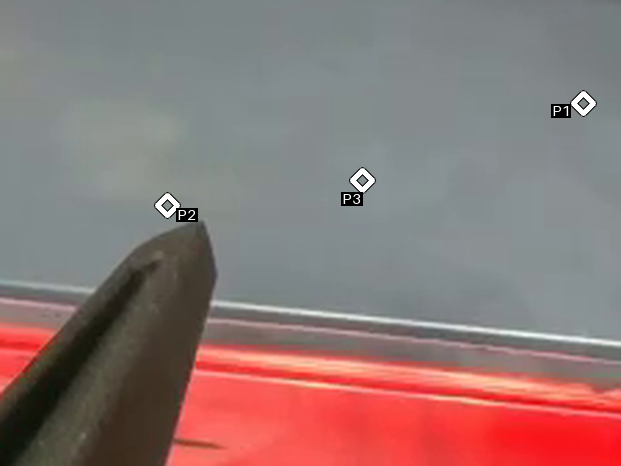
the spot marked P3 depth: 227 millimeters.
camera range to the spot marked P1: 231 millimeters.
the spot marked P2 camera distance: 234 millimeters.
